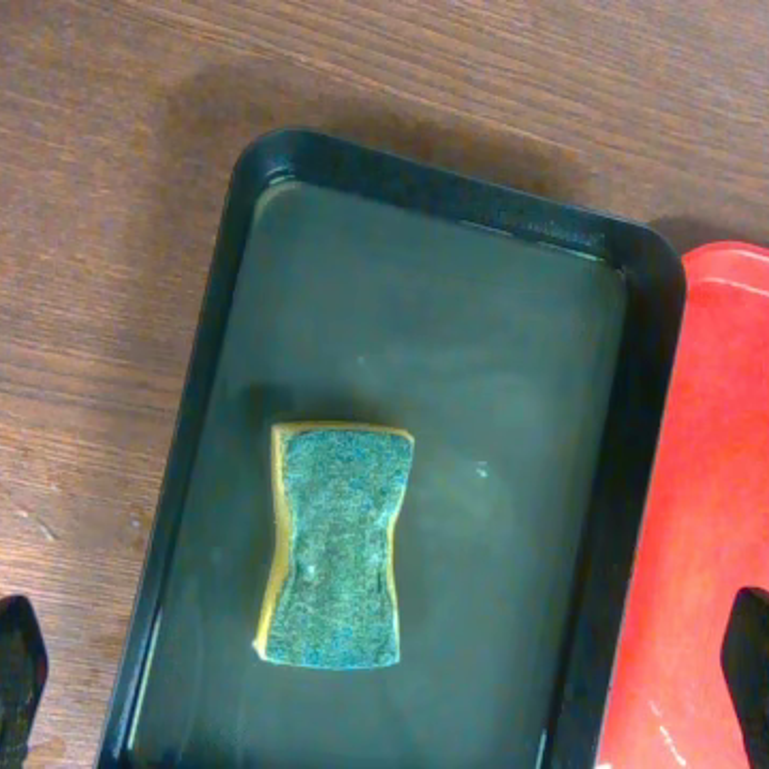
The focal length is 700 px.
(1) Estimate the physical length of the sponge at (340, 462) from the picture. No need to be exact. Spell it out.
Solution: Nine centimetres.
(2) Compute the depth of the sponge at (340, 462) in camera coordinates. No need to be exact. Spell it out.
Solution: Twenty-seven centimetres.
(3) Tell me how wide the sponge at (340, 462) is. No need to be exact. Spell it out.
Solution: Five centimetres.
